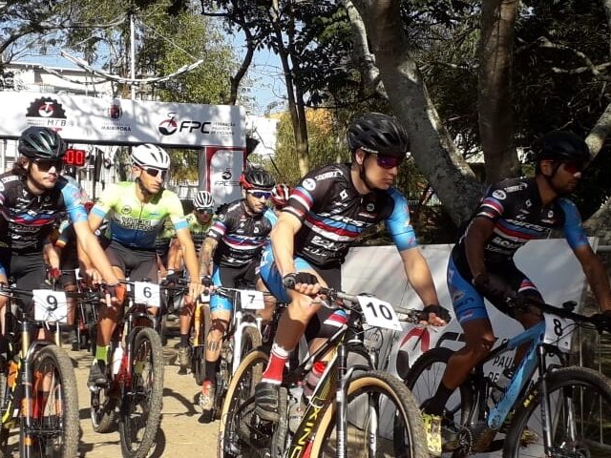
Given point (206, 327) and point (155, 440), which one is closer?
point (155, 440)

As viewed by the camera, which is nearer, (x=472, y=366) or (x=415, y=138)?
(x=472, y=366)

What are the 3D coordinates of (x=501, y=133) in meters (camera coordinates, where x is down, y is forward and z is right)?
(-0.76, 7.52, 1.56)

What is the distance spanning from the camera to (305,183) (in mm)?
5069

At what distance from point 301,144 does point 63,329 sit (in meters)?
10.6

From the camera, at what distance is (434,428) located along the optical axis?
5.29 metres

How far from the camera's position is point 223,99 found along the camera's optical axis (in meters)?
40.6

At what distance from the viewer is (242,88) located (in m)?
40.0

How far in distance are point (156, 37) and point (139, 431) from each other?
35230mm

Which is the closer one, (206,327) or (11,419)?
(11,419)

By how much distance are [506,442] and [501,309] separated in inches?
32.8

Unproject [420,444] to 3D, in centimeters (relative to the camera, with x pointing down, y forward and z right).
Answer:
(92, 403, 49)

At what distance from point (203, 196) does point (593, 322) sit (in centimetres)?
786

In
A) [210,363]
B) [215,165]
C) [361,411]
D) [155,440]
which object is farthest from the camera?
[215,165]

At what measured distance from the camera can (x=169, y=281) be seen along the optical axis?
293 inches

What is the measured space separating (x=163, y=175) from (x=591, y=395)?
377 centimetres

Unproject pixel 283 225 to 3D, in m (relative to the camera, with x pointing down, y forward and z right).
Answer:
(-0.02, 4.95, -0.12)

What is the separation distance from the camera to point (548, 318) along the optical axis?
4.89 m

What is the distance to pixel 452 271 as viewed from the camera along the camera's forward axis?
232 inches

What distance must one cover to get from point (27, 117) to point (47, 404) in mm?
12476

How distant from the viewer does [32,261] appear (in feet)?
22.8

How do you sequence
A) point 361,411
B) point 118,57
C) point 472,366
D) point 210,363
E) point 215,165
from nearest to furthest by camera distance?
point 361,411 < point 472,366 < point 210,363 < point 215,165 < point 118,57

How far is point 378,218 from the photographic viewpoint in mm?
5294
